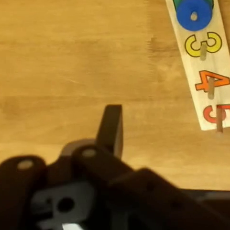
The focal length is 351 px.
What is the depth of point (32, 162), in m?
0.105
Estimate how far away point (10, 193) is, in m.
0.093
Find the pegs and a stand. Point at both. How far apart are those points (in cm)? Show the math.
Pegs: at (211, 88), depth ≈ 41.6 cm
Stand: at (217, 63), depth ≈ 40.6 cm
Gap across the image ≈ 3.0 cm
Depth gap = 41.6 - 40.6 = 1.0 cm
Straight-line distance = √(gap across the image² + depth gap²) = √(3.0² + 1.0²) = 3.2 cm
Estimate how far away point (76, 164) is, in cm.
10.9
